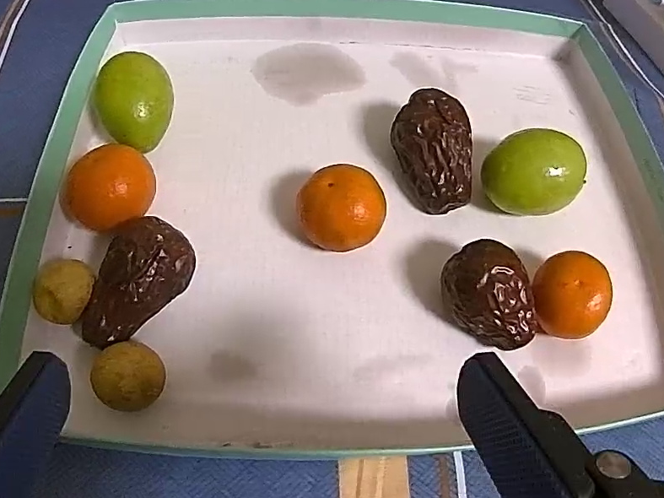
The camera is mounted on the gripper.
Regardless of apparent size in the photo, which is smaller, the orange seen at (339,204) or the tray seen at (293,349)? the orange
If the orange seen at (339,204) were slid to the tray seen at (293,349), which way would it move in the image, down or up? down
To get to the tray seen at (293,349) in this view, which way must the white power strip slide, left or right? left
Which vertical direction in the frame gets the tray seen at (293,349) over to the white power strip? up
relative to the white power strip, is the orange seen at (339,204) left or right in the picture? left
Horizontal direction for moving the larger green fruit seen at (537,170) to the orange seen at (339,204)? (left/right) left
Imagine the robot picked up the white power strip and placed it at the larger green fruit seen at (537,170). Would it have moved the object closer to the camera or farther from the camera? closer
